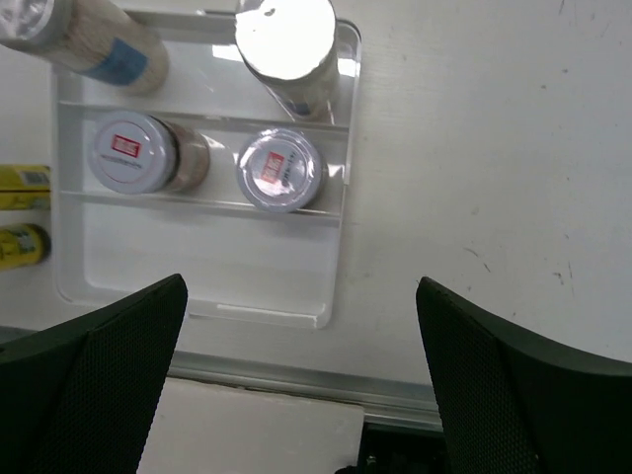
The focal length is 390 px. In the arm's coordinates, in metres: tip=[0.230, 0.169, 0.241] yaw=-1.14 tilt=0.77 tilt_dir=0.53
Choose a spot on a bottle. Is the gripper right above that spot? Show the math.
Bottle: at (25, 242)
Going straight down, the gripper lands at: (332, 230)
Gap right in the image ≈ -0.299 m
Gap up in the image ≈ -0.013 m
Image right, in the arm's axes = (cos(yaw), sin(yaw)) = (cos(-1.14), sin(-1.14)) = (0.418, -0.909)
Image up, in the arm's axes = (-sin(yaw), cos(yaw)) = (0.909, 0.418)
Move = gap right * image right + gap up * image up = -0.299 * (0.418, -0.909) + (-0.013) * (0.909, 0.418) = (-0.137, 0.266) m
Target = tip + move = (0.230, 0.169) + (-0.137, 0.266) = (0.093, 0.435) m
Length of the move = sqrt((-0.137)^2 + 0.266^2) = 0.299 m
Lined up (within 0.02 m)? 0.299 >= 0.02, so no
